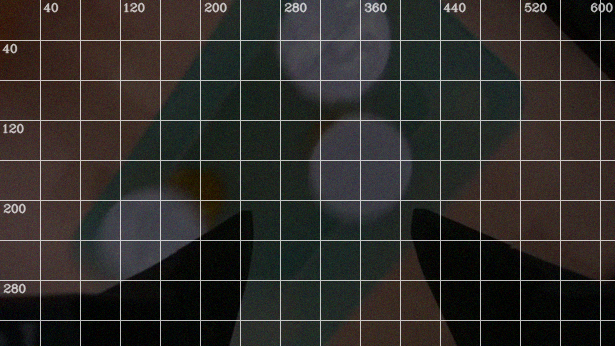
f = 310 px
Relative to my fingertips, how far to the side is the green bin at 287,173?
Probably 0.023 meters left.

